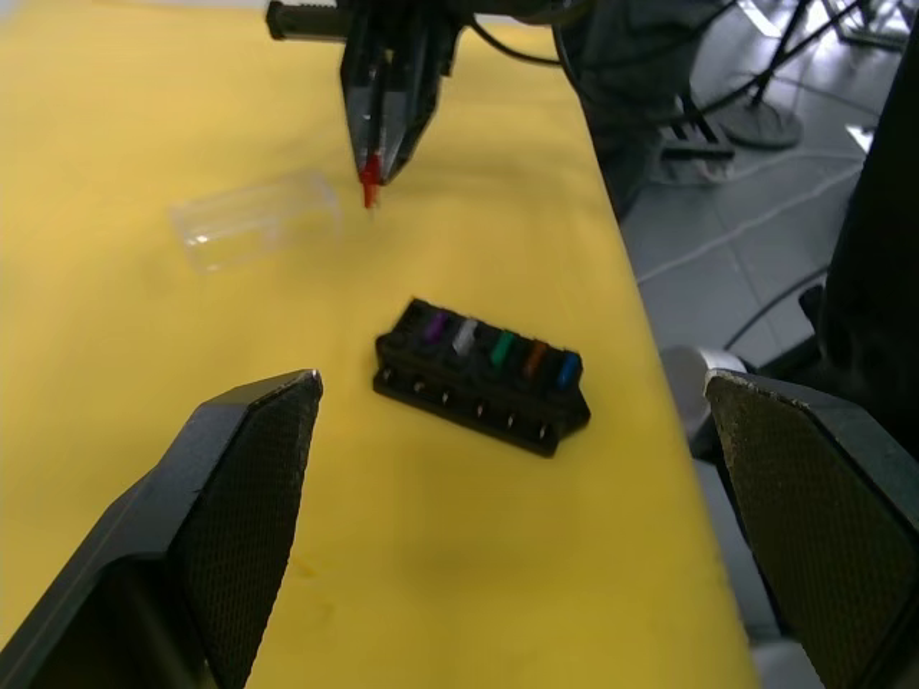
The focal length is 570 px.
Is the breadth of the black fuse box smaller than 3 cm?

no

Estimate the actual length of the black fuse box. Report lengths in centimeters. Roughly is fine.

My estimate is 10 cm.

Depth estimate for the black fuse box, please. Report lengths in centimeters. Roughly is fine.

25 cm, roughly.

